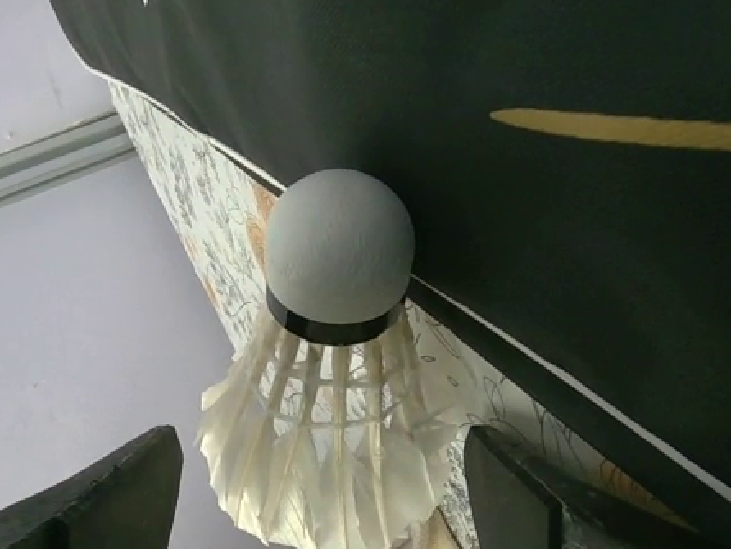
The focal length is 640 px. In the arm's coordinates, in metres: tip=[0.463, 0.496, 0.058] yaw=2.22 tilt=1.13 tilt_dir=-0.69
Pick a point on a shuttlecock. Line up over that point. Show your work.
Shuttlecock: pixel (325, 433)
Going straight down, the gripper lands at: (454, 382)
Error right in the image ≈ 0.006 m (measured in the arm's xy plane; from this camera angle, the point appears left of the landing spot)
Error up in the image ≈ 0.022 m (measured in the arm's xy plane; from this camera angle, the point appears below the landing spot)
Image right, in the arm's axes = (cos(yaw), sin(yaw)) = (cos(2.22), sin(2.22)) = (-0.605, 0.797)
Image up, in the arm's axes = (-sin(yaw), cos(yaw)) = (-0.797, -0.605)
Move = error right × image right + error up × image up = 0.006 × (-0.605, 0.797) + 0.022 × (-0.797, -0.605) = (-0.021, -0.009) m
New position = tip + move = (0.463, 0.496) + (-0.021, -0.009) = (0.442, 0.487) m
Length of the move = √((-0.021)² + (-0.009)²) = 0.023 m
Already lined up (within 0.02 m)? 0.023 ≥ 0.02, so no
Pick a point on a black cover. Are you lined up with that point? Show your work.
Black cover: pixel (667, 272)
Going straight down, the gripper lands at: (454, 382)
Error right in the image ≈ 0.029 m
Error up in the image ≈ 0.087 m
Image right, in the arm's axes = (cos(yaw), sin(yaw)) = (cos(2.22), sin(2.22)) = (-0.605, 0.797)
Image up, in the arm's axes = (-sin(yaw), cos(yaw)) = (-0.797, -0.605)
Move = error right × image right + error up × image up = 0.029 × (-0.605, 0.797) + 0.087 × (-0.797, -0.605) = (-0.087, -0.030) m
New position = tip + move = (0.463, 0.496) + (-0.087, -0.030) = (0.376, 0.466) m
Length of the move = √((-0.087)² + (-0.030)²) = 0.092 m
Lined up (within 0.02 m)? 0.092 ≥ 0.02, so no
